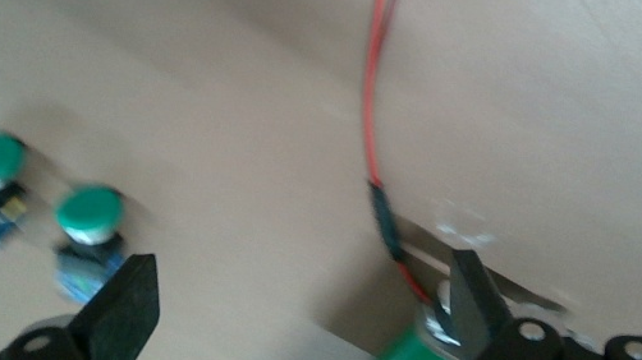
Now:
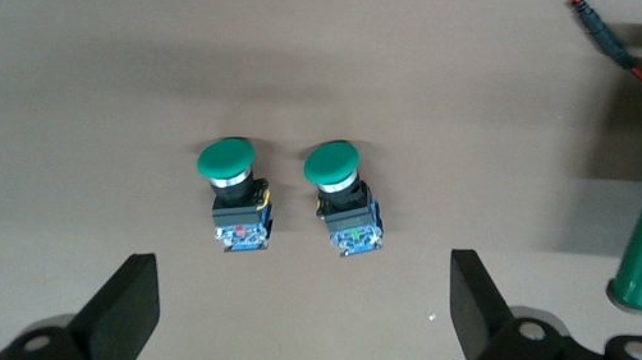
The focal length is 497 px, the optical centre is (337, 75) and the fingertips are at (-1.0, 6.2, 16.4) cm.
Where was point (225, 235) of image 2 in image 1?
out of view
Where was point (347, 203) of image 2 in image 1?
[86, 254]
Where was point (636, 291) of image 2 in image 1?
out of view
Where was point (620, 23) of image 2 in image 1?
[405, 218]
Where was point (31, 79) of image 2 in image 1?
out of view
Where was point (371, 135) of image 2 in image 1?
[146, 200]
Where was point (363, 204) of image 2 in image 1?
[100, 262]
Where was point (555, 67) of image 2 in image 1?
[336, 225]
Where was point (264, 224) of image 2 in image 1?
out of view
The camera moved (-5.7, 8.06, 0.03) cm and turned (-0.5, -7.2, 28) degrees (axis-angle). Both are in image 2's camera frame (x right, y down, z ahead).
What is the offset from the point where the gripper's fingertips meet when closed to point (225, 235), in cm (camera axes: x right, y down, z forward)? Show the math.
In image 1: out of view, so can't triangulate
Depth by eye ≈ 34.7 cm
Right of the camera = (x − centre x) × depth / focal length = (225 − 337) × 34.7 / 497 = -7.8 cm
Down from the camera = (y − centre y) × depth / focal length = (235 − 75) × 34.7 / 497 = 11.2 cm
Offset = (right, down, depth) − fingertips = (-7.8, 11.2, 34.7) − (-1.0, 6.2, 16.4) = (-6.8, 5.0, 18.3) cm
Is that point where the fingertips would close? no
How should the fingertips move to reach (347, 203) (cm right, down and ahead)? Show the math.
In image 1: (86, 254)
Lens distortion: small
Corrected for the turn = (86, 254) rotated by (0.5, 7.2, -28) degrees = (263, 320)
Parallax in y = 320 − 203 = 117 px
Pixels from centre = 320 − 75 = 245 px
Depth = (focal length × move down − pixels from centre × move ahead) / parallax = (497 × 8.06 − 245 × 0.03) / 117 = (4005.82 − 7.35) / 117 = 3998.47 / 117 = 34.2 cm
Right of the camera = (x − centre x) × depth / focal length = (347 − 337) × 34.2 / 497 = 0.7 cm
Down from the camera = (y − centre y) × depth / focal length = (203 − 75) × 34.2 / 497 = 8.8 cm
Offset = (right, down, depth) − fingertips = (0.7, 8.8, 34.2) − (-1.0, 6.2, 16.4) = (1.7, 2.6, 17.8) cm
Is that point where the fingertips would close? no
